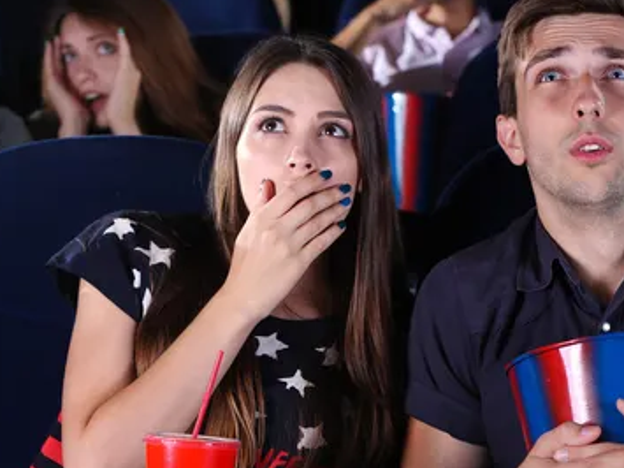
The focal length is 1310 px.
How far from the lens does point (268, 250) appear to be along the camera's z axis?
100 centimetres

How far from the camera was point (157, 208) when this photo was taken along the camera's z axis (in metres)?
1.23

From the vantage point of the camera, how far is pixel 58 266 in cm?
106

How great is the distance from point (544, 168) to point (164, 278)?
0.32 m

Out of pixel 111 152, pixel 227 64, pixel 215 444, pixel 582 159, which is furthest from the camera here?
pixel 227 64

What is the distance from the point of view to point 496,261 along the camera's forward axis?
1.07 m

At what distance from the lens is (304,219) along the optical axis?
1.02 m

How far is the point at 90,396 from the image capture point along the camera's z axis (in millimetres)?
1025

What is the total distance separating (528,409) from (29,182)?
55 cm

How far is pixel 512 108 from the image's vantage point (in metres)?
1.09

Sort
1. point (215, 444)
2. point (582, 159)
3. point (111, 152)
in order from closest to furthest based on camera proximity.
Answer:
point (215, 444) → point (582, 159) → point (111, 152)

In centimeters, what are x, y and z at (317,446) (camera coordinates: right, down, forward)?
(0, 17, 106)

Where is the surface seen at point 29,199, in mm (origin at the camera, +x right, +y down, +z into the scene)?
(-257, -31, 1192)

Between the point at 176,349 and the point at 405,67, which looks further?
the point at 405,67

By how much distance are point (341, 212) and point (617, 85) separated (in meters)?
0.24

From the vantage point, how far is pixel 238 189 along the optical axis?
3.66 feet

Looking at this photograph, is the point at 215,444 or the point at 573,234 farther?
the point at 573,234

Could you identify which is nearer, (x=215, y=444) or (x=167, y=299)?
(x=215, y=444)

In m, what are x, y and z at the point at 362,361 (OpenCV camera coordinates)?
(0.04, 0.11, 1.08)

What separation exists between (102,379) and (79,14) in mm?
941

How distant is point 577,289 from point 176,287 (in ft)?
1.06

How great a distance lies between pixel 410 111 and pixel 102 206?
433 mm

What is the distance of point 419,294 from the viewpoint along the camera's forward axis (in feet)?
3.56
